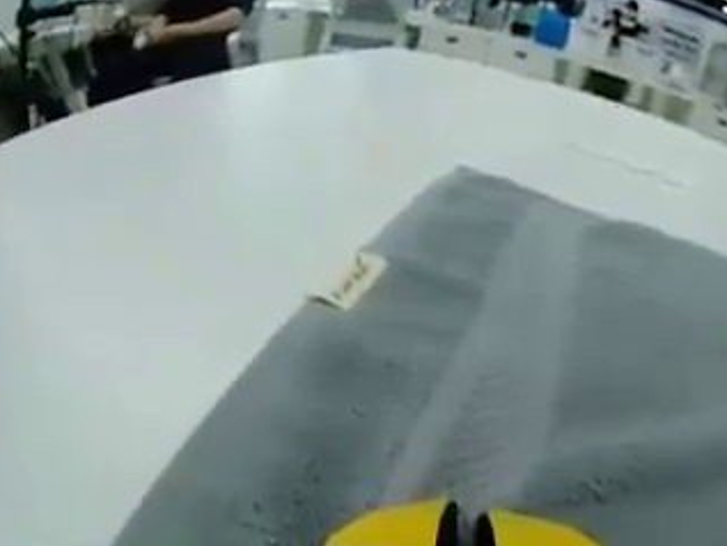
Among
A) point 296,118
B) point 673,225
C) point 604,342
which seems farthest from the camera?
point 296,118

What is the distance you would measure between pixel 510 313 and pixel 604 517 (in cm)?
10.0

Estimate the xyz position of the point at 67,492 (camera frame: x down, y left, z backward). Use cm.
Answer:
(5.9, 8.9, -11.1)

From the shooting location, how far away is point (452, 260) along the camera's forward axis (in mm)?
232

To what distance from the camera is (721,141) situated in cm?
206.5

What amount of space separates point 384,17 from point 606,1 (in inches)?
161.30

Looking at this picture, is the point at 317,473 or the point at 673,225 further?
the point at 673,225

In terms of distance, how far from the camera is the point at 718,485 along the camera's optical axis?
0.113m

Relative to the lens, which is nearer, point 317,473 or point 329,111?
point 317,473

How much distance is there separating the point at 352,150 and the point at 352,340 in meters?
0.221

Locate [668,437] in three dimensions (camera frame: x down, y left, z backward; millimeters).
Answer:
(54, -99, -130)

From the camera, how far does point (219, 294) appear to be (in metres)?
0.196

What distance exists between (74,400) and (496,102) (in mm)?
618

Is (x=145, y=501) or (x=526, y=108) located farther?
(x=526, y=108)

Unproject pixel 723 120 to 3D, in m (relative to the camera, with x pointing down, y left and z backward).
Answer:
(-0.901, -1.920, -2.042)

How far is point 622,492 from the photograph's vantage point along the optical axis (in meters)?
0.113

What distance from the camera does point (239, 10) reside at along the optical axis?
1785 mm

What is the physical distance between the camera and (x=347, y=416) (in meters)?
0.144

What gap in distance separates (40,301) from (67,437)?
0.272 ft

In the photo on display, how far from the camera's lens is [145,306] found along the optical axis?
186mm

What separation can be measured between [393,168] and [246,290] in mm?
172

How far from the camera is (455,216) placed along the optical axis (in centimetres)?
27.3

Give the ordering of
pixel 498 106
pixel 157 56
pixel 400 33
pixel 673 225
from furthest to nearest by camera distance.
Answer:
pixel 400 33, pixel 157 56, pixel 498 106, pixel 673 225
